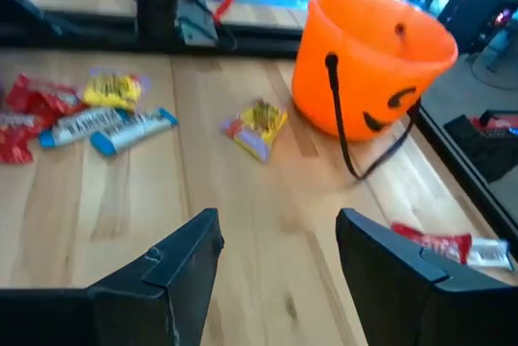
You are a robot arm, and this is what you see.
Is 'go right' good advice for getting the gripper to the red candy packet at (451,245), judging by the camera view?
yes

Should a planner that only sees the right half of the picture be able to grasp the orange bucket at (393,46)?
yes

